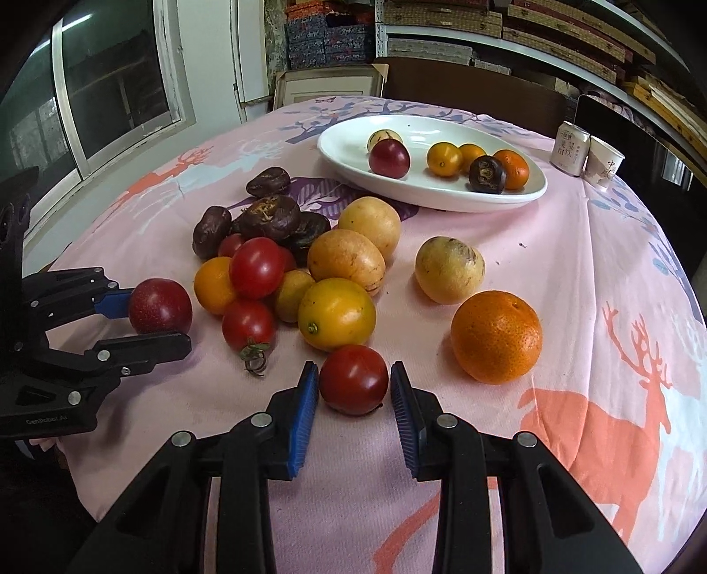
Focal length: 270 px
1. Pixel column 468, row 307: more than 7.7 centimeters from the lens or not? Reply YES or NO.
YES
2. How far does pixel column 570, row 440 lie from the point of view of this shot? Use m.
roughly 0.09 meters
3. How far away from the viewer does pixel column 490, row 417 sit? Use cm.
roughly 11 centimeters
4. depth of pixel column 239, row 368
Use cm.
roughly 13 centimeters
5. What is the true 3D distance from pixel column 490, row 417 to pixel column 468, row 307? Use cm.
roughly 5 centimeters
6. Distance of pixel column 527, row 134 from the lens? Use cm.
roughly 44 centimeters
